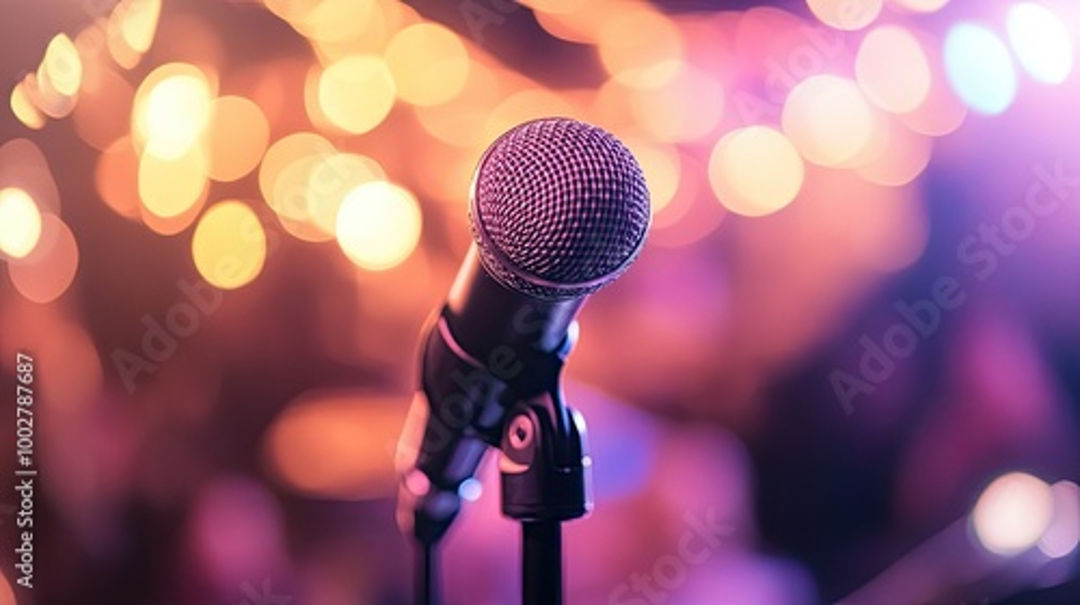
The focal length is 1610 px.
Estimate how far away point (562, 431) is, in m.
0.47
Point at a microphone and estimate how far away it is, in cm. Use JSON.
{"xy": [517, 310], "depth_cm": 47.4}
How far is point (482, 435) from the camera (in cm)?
49.7
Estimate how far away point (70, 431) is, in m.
0.70
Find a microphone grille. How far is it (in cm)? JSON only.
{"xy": [558, 208], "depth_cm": 45.1}
